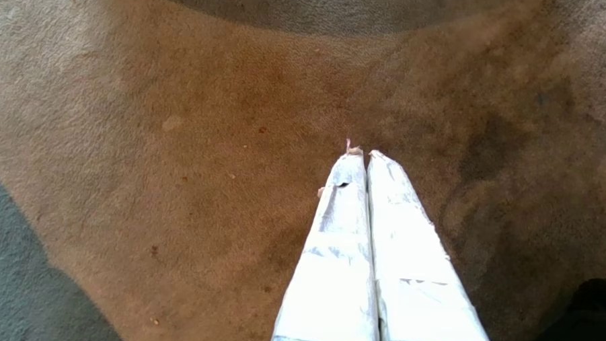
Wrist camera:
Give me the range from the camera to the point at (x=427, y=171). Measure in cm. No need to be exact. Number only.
58
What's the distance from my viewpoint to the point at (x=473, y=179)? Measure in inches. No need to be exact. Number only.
23
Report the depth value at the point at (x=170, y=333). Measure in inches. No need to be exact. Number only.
23
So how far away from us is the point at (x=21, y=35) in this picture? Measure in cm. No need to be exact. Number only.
63
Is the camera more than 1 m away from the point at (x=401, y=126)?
nope
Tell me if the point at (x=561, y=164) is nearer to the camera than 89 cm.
yep
